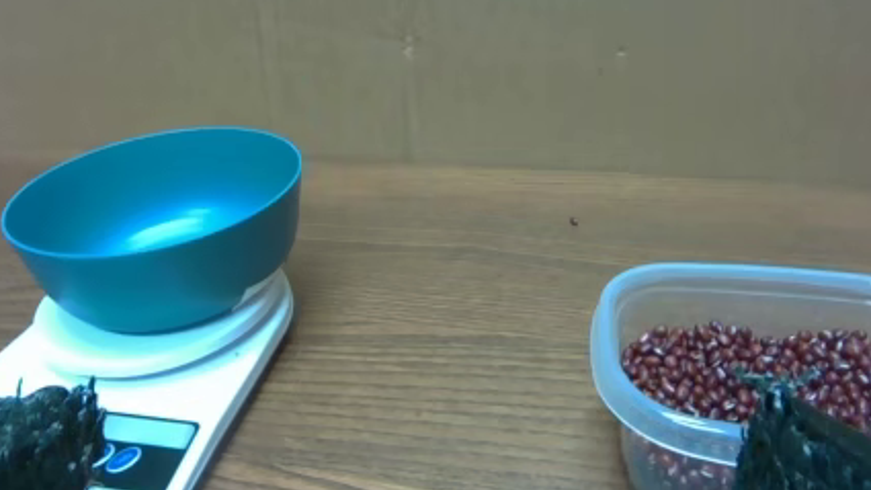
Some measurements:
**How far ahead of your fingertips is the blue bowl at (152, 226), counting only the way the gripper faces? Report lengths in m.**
The blue bowl at (152, 226) is 0.325m ahead.

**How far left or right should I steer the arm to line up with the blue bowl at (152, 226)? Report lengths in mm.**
About 189mm left.

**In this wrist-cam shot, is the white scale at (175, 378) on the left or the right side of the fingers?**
Left, as far as I can tell.

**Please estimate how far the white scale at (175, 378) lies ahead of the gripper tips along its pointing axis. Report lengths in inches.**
Around 8.0in forward.

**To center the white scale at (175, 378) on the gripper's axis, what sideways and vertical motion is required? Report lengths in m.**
Go 0.134m left and 0.170m down.

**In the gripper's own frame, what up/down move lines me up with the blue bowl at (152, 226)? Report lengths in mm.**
Move 146mm down.

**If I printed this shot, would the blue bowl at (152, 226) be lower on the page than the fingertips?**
No.

